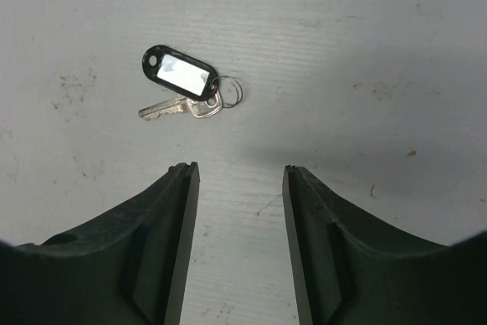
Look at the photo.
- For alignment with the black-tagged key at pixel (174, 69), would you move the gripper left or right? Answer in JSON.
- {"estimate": "left"}
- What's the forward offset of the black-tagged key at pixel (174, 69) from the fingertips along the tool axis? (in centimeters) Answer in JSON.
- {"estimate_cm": 7.7}
